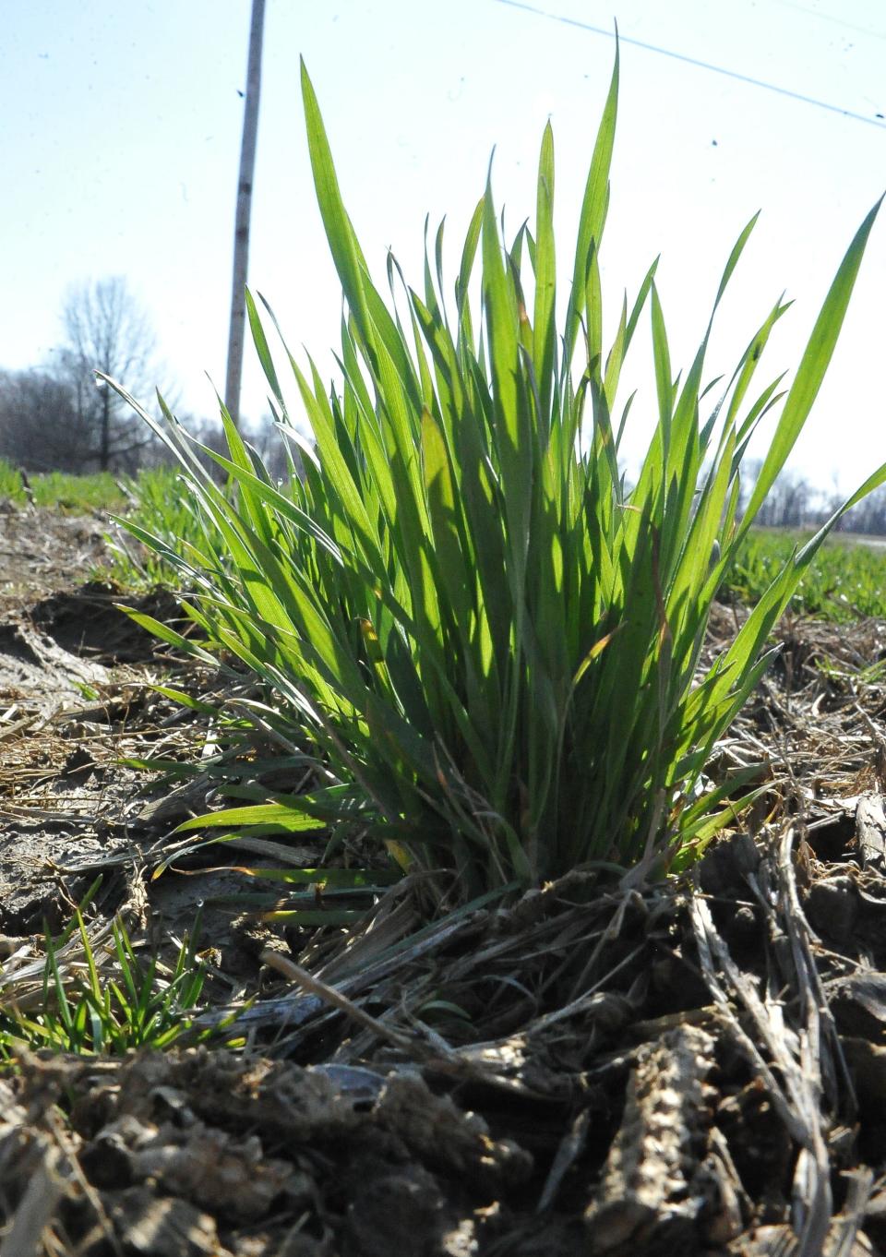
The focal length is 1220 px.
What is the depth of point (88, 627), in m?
0.97
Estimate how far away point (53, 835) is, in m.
0.59
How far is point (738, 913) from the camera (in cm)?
44.0
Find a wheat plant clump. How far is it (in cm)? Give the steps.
Pixel: (500, 553)
Endpoints: (462, 892), (614, 69)
Size in the image = √((614 - 462)² + (892 - 69)²) = 837 px
Physical size ≈ 31.6 cm
Distance from the camera = focal length · physical size / size in the image = 1220 · 31.6 / 837 = 46.1 cm
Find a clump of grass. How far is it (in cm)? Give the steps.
Pixel: (157, 523)
Endpoints: (137, 587), (174, 466)
Size in the image = √((174 - 137)² + (587 - 466)²) = 127 px
Physical size ≈ 12.0 cm
Distance from the camera = focal length · physical size / size in the image = 1220 · 12.0 / 127 = 115.3 cm
